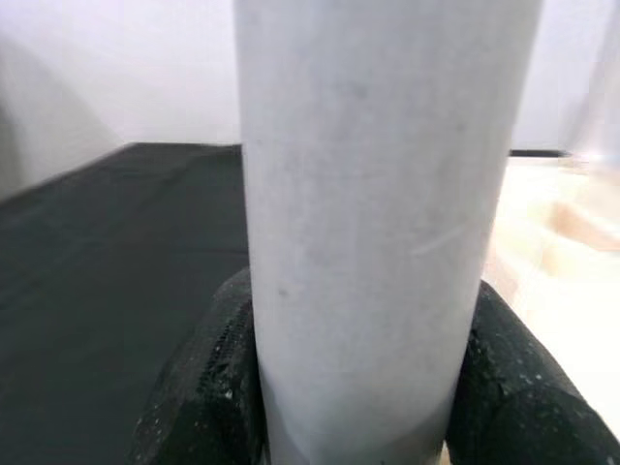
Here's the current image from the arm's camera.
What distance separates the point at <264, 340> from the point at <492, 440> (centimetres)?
3.8 centimetres
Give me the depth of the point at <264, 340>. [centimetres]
6.2 centimetres
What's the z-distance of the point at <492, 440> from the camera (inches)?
2.3 inches
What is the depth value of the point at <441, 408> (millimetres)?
64 millimetres
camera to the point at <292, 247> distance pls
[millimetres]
53 millimetres
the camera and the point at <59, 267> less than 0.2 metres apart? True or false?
false
